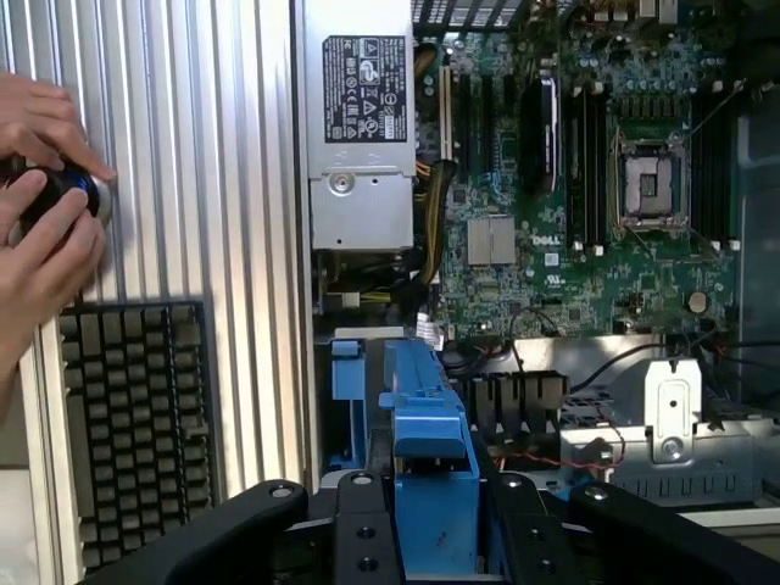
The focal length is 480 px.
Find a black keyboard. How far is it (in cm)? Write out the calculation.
Location: (135, 427)
Edge pixels: (71, 440), (208, 429)
Apparent size = sqrt((208 - 71)**2 + (440 - 429)**2) = 137 px
Physical size ~ 12.0 cm
Distance = focal length * physical size / apparent size = 480 * 12.0 / 137 = 42.0 cm
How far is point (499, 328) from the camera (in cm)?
45.8
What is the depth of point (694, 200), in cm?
45.9
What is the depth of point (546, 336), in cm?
45.9
